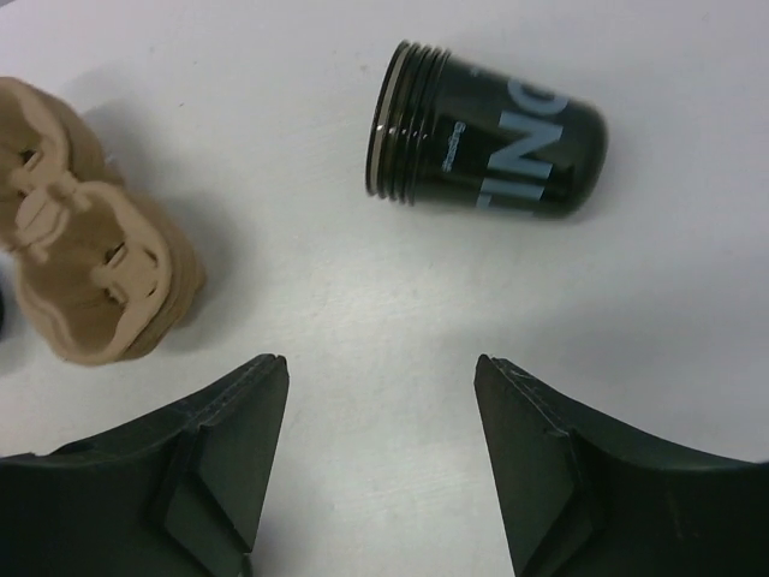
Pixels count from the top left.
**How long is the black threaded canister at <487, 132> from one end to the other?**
12.7 cm

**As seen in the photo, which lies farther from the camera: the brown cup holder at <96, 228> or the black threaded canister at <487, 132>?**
The brown cup holder

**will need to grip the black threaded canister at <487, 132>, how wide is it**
6.9 cm

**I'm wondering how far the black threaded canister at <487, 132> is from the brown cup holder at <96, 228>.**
26.5 cm

